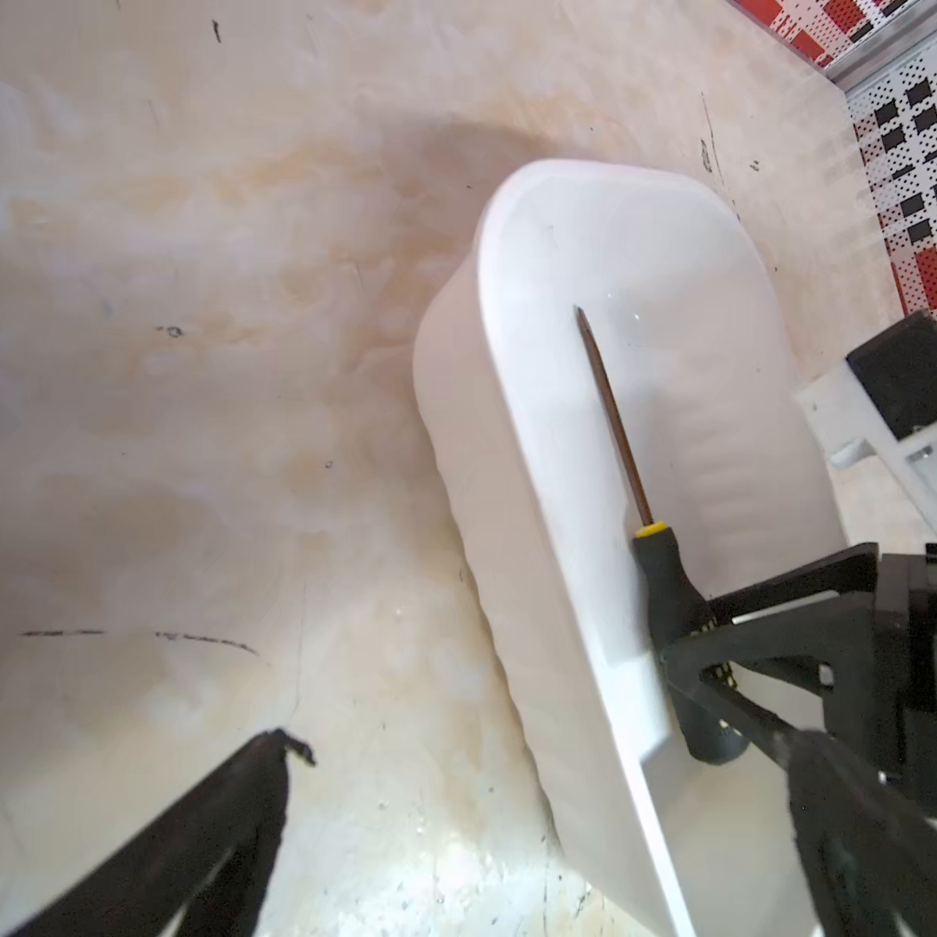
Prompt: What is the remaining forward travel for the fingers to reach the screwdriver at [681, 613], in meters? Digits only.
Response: 0.109

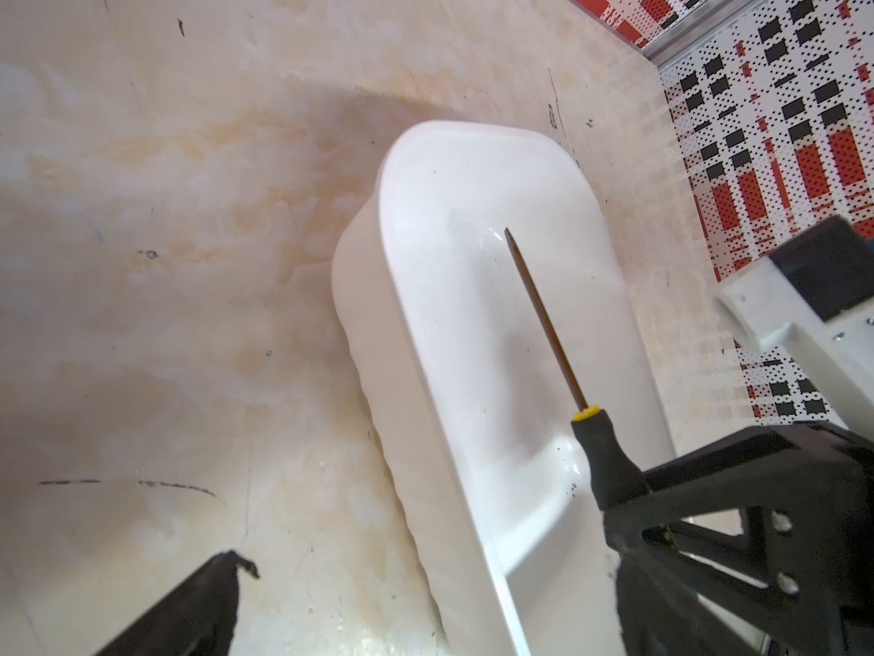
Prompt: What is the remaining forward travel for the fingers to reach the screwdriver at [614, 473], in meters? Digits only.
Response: 0.082

